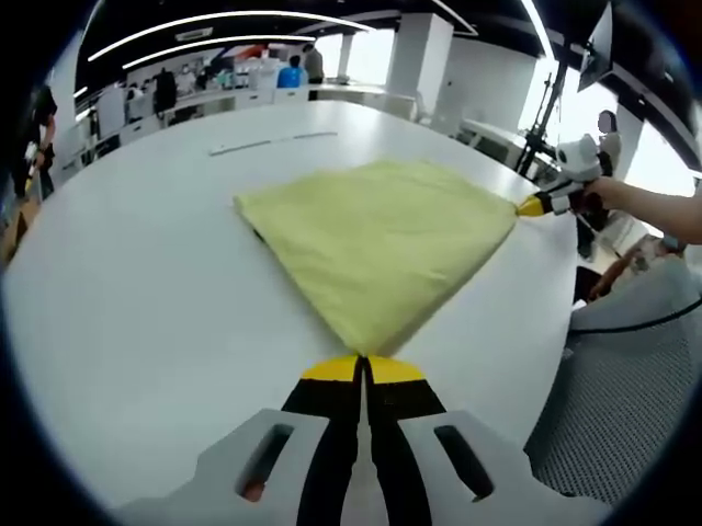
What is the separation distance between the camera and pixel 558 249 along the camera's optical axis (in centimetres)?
28.7

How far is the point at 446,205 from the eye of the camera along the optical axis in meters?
0.296

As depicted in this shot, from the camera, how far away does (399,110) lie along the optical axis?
9.387 feet

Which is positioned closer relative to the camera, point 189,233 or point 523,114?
point 189,233

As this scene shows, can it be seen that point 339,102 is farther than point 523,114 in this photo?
No

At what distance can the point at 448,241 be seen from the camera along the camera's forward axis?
0.232m

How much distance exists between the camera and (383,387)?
8.3 cm

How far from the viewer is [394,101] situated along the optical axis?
8.875 feet

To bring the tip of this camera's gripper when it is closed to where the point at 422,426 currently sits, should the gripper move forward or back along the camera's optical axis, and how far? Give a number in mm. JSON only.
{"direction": "back", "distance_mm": 67}

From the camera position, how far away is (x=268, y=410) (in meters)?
0.063

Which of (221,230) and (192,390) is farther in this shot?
(221,230)

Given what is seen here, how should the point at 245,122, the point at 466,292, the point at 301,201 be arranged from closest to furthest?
1. the point at 466,292
2. the point at 301,201
3. the point at 245,122

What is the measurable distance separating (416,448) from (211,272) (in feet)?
0.629

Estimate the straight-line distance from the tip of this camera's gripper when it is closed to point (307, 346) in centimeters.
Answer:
3.7

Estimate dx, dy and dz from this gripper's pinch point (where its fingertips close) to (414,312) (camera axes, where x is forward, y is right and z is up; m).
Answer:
(0.040, 0.041, 0.011)

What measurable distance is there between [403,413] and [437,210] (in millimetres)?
254

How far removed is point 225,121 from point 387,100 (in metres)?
2.812

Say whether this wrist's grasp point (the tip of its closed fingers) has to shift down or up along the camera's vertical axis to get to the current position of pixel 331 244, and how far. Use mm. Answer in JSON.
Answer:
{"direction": "up", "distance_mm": 63}

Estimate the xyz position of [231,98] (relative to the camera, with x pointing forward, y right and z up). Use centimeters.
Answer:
(157.4, -124.0, 154.1)

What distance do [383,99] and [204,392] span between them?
131.98 inches

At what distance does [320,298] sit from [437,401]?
4.29 inches

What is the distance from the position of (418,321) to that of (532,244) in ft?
0.809

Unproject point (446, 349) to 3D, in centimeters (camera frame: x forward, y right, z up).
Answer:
(15.0, 6.1, -6.4)

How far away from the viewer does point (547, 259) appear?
257 millimetres

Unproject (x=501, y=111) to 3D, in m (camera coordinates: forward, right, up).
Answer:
(3.057, 2.582, 2.717)

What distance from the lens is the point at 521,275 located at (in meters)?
0.221

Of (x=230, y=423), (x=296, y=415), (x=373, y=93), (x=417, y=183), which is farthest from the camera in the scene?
(x=373, y=93)
